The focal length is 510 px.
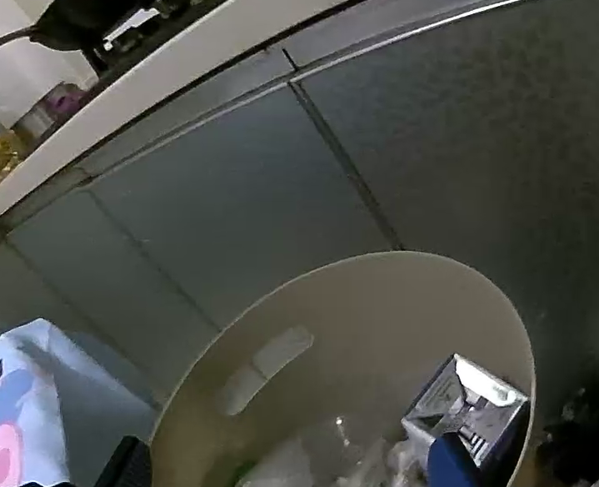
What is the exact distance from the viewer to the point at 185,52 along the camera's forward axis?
1.325 ft

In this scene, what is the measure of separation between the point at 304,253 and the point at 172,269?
0.777 ft

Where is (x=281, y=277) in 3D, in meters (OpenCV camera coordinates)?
(-0.022, 0.040, 0.607)

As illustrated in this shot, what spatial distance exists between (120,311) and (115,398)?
19.99 inches

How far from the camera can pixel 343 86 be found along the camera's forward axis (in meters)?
0.385

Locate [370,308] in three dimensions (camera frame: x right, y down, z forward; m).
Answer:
(0.042, 0.039, 0.303)

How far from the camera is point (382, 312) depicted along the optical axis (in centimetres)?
30.0

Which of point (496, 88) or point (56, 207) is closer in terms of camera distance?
point (496, 88)

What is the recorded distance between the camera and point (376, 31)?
13.39 inches

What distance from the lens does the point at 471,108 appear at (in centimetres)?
35.1

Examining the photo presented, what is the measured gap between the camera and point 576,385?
0.507 metres

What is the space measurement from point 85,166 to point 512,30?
0.518 metres

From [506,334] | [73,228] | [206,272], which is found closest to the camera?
[506,334]

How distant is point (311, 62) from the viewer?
0.385 meters

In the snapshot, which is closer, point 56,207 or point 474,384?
point 474,384

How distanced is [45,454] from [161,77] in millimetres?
324

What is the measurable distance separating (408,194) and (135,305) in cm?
57.2

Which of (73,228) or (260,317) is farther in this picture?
(73,228)

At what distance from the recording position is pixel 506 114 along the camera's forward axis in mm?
339

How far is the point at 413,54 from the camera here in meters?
0.340

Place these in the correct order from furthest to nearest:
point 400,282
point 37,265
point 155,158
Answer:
point 37,265
point 155,158
point 400,282

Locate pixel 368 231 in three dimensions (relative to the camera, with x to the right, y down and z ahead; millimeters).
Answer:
(66, -12, 487)

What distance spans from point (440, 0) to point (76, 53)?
106.4cm
